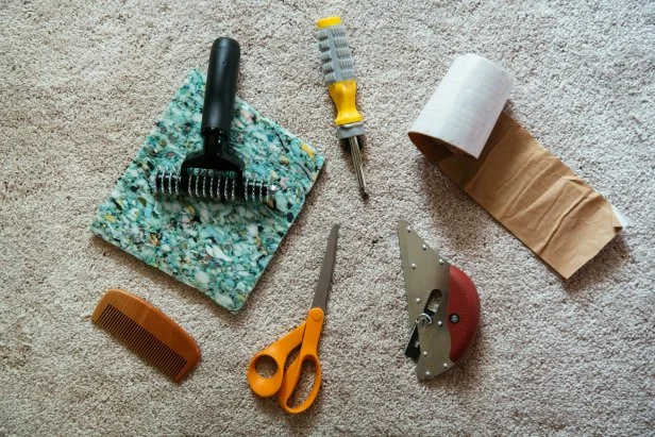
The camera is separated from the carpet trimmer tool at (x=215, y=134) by 91.8 cm.
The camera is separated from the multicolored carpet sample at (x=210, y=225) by 96.0 cm.
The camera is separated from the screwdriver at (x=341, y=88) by 94.7 cm.
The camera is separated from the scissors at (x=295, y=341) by 94.7 cm.
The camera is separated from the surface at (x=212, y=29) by 98.6 cm.
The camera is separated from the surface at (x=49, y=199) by 97.5 cm.
